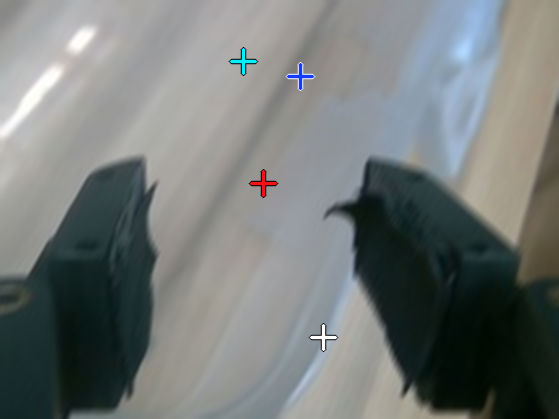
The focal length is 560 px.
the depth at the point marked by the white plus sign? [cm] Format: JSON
{"estimate_cm": 22.6}
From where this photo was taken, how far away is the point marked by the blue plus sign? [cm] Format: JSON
{"estimate_cm": 26.9}
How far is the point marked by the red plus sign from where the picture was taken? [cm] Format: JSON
{"estimate_cm": 24.2}
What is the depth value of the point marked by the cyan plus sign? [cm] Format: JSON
{"estimate_cm": 26.2}
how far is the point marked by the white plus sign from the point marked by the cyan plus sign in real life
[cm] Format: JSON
{"estimate_cm": 12.9}
